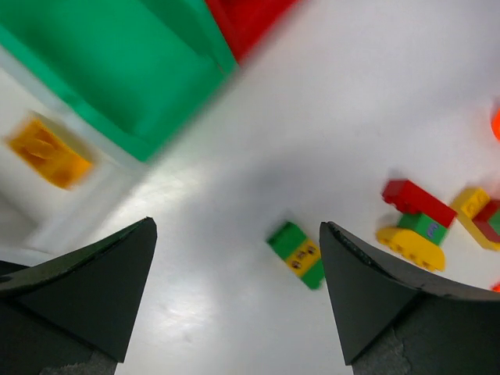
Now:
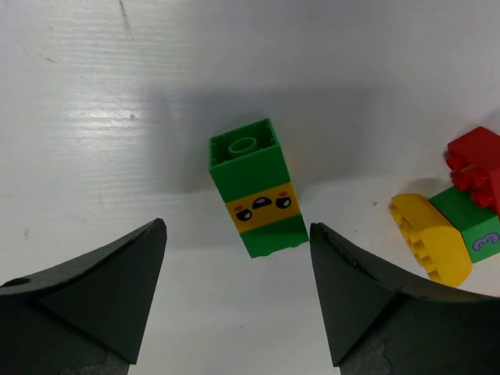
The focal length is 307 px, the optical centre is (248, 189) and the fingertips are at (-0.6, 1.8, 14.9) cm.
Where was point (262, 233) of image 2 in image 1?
[310, 272]
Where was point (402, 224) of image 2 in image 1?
[385, 242]
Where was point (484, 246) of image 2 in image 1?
[434, 232]
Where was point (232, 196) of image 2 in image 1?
[285, 256]
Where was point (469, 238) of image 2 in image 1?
[421, 231]
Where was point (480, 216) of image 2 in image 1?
[416, 216]
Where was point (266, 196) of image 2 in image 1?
[302, 251]
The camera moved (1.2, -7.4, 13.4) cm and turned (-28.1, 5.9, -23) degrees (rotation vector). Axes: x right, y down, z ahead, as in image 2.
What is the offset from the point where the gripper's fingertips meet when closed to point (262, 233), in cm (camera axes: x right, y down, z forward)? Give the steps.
Match in image 1: (310, 272)
Lens distortion: small
Without the rotation = (310, 272) rotated by (28.1, -5.9, 23) degrees = (271, 133)
Parallax in y = 133 - 233 = -100 px
Pixels from centre = 133 - 189 = -56 px
Depth = (focal length · move down - pixels from centre · move ahead) / parallax = (307 · (-7.4) - (-56) · 13.4) / (-100) = (-2271.8 - (-750.4)) / (-100) = -1521.4 / (-100) = 15.2 cm
Right of the camera = (x - centre x) · depth / focal length = (262 - 248) · 15.2 / 307 = 0.7 cm
Down from the camera = (y - centre y) · depth / focal length = (233 - 189) · 15.2 / 307 = 2.2 cm
Offset = (right, down, depth) - fingertips = (0.7, 2.2, 15.2) - (-0.6, 1.8, 14.9) = (1.3, 0.4, 0.3) cm
Between the fingers? yes
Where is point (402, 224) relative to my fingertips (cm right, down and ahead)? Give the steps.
Match in image 1: (385, 242)
Lens distortion: small
Without the rotation = (385, 242) rotated by (28.1, -5.9, 23) degrees = (348, 135)
Parallax in y = 135 - 224 = -89 px
Pixels from centre = 135 - 189 = -54 px
Depth = (focal length · move down - pixels from centre · move ahead) / parallax = (307 · (-7.4) - (-54) · 13.4) / (-89) = (-2271.8 - (-723.6)) / (-89) = -1548.2 / (-89) = 17.4 cm
Right of the camera = (x - centre x) · depth / focal length = (402 - 248) · 17.4 / 307 = 8.7 cm
Down from the camera = (y - centre y) · depth / focal length = (224 - 189) · 17.4 / 307 = 2.0 cm
Offset = (right, down, depth) - fingertips = (8.7, 2.0, 17.4) - (-0.6, 1.8, 14.9) = (9.3, 0.2, 2.5) cm
Between the fingers? no
